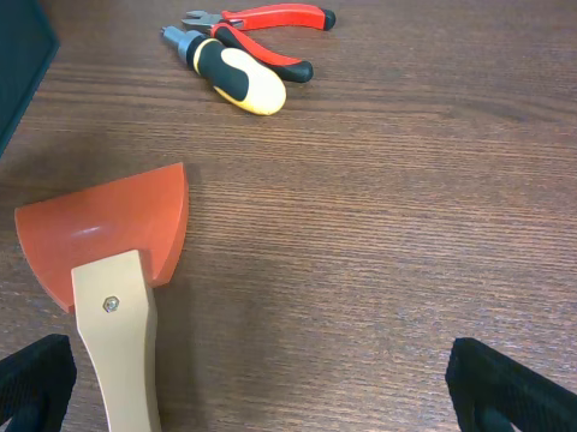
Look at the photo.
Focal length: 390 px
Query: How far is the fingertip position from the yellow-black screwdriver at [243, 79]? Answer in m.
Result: 0.176 m.
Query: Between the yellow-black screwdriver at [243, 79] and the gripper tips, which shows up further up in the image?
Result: The yellow-black screwdriver at [243, 79].
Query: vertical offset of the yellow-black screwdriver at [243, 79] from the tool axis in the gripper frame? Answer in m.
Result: Up: 0.048 m.
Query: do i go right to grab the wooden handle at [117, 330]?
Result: No.
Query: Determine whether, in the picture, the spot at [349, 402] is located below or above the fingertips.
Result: Below.
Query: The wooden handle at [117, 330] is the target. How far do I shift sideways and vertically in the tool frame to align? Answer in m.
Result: Left: 0.064 m / down: 0.048 m.
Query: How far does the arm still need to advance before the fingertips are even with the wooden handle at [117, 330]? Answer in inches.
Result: 2.5 in.
